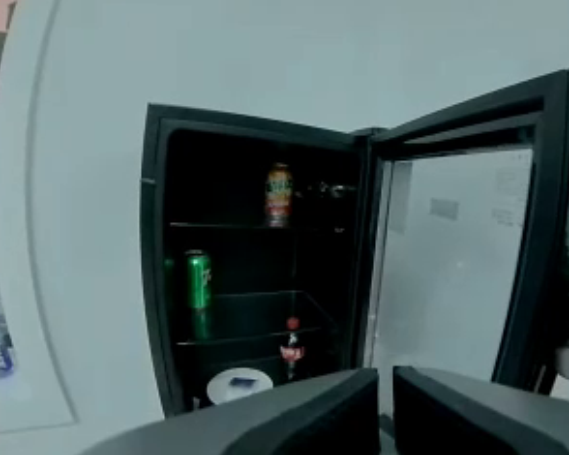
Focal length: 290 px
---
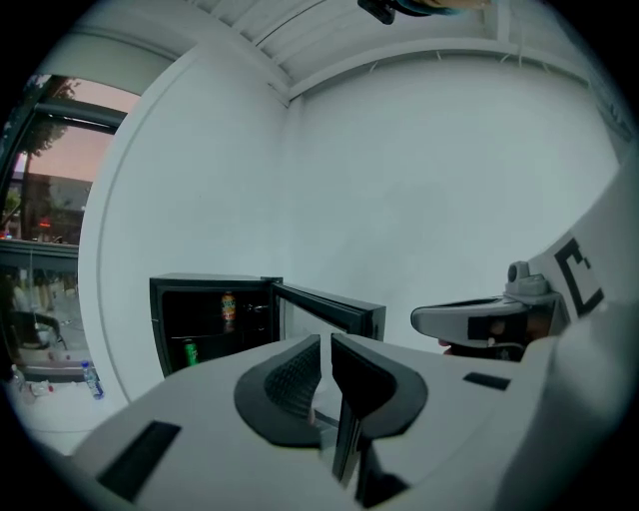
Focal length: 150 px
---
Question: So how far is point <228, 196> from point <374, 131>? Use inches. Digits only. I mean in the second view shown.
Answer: 35.9

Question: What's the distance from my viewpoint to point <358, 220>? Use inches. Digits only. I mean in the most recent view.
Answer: 28.1

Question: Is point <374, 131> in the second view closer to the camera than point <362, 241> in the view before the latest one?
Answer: no

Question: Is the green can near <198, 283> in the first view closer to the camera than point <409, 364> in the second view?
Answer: no

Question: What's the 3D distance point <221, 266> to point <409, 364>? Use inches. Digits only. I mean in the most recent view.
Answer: 34.6

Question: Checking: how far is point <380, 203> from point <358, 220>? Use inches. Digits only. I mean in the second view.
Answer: 5.2

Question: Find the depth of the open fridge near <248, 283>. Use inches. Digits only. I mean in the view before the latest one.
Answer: 30.2

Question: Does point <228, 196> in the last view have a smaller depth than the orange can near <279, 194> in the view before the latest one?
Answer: no

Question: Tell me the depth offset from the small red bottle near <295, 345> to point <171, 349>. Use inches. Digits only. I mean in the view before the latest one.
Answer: -8.8

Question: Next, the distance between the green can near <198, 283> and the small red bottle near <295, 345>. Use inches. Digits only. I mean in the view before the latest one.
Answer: 10.6

